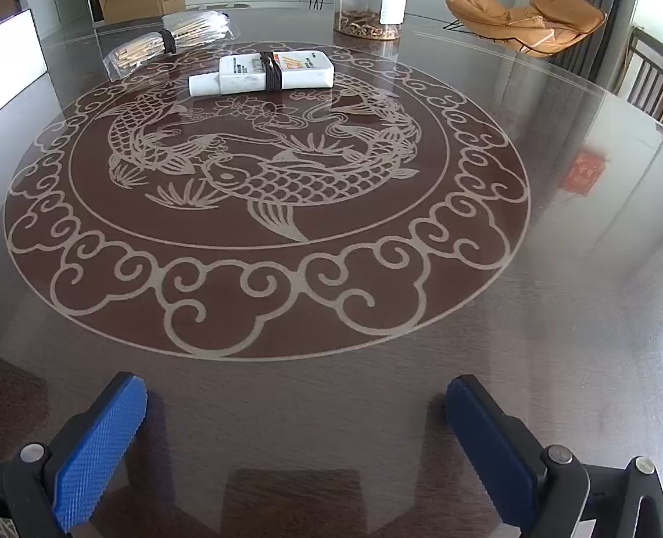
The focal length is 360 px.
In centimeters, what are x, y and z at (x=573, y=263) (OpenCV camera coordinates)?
(13.3, -0.3, 16.4)

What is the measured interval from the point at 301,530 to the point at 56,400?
10.1 centimetres

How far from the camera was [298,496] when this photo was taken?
0.309 ft

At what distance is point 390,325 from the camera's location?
0.438ft

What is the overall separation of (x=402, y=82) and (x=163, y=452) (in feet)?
1.002

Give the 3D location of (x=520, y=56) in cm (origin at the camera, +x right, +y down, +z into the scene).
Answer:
(29.2, -31.5, 41.4)

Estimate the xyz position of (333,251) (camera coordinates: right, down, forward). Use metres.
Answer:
(0.001, -0.008, 0.153)

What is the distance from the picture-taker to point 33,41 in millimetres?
265

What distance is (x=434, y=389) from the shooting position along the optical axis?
11.9 centimetres

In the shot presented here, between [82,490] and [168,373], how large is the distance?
60 mm

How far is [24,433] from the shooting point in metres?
0.088

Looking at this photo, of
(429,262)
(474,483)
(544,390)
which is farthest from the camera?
(429,262)

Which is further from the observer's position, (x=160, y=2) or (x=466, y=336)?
(x=160, y=2)

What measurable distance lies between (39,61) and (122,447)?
501 mm

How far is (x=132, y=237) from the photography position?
149 mm

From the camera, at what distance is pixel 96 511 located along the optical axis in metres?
0.079

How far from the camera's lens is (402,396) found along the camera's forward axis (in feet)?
0.385

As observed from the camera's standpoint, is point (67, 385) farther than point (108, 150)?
No

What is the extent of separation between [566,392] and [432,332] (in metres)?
0.067

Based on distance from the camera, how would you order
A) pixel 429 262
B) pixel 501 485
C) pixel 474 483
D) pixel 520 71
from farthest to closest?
pixel 520 71 > pixel 429 262 > pixel 474 483 > pixel 501 485

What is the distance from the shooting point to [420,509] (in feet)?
0.306

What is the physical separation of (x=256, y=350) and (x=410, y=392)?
56mm
